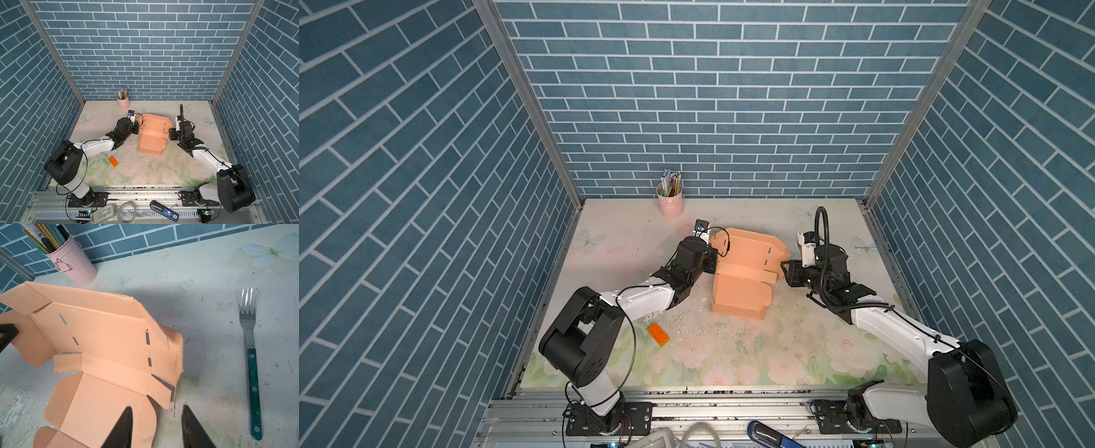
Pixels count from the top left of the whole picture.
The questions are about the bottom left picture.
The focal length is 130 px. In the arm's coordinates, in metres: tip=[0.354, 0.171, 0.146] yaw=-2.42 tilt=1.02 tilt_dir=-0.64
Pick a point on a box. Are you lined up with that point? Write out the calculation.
Box: at (107, 341)
Where the gripper would land, going straight down: (180, 415)
Gap right in the picture ≈ -0.092 m
Gap up in the picture ≈ 0.094 m
Picture right, in the arm's axes = (cos(yaw), sin(yaw)) = (cos(-2.42), sin(-2.42)) = (-0.751, -0.661)
Picture up, in the arm's axes = (-sin(yaw), cos(yaw)) = (0.661, -0.751)
Move = gap right × picture right + gap up × picture up = -0.092 × (-0.751, -0.661) + 0.094 × (0.661, -0.751) = (0.131, -0.010) m
Goal = tip + move = (0.354, 0.171) + (0.131, -0.010) = (0.485, 0.161) m
Distance to move = √(0.131² + (-0.010)²) = 0.131 m
Lined up (within 0.02 m)? 0.131 ≥ 0.02, so no
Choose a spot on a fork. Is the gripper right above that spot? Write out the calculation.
Fork: at (249, 325)
Where the gripper would land, going straight down: (180, 415)
Gap right in the picture ≈ 0.135 m
Gap up in the picture ≈ 0.129 m
Picture right, in the arm's axes = (cos(yaw), sin(yaw)) = (cos(-2.42), sin(-2.42)) = (-0.751, -0.661)
Picture up, in the arm's axes = (-sin(yaw), cos(yaw)) = (0.661, -0.751)
Move = gap right × picture right + gap up × picture up = 0.135 × (-0.751, -0.661) + 0.129 × (0.661, -0.751) = (-0.016, -0.186) m
Goal = tip + move = (0.354, 0.171) + (-0.016, -0.186) = (0.338, -0.015) m
Distance to move = √((-0.016)² + (-0.186)²) = 0.187 m
Lined up (within 0.02 m)? 0.187 ≥ 0.02, so no
